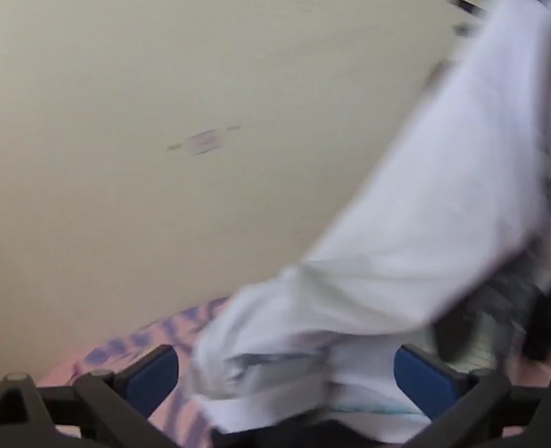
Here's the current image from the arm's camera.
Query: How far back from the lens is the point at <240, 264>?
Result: 55.8 cm.
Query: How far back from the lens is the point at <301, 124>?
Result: 52.7 cm.
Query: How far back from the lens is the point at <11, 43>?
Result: 42.4 cm.
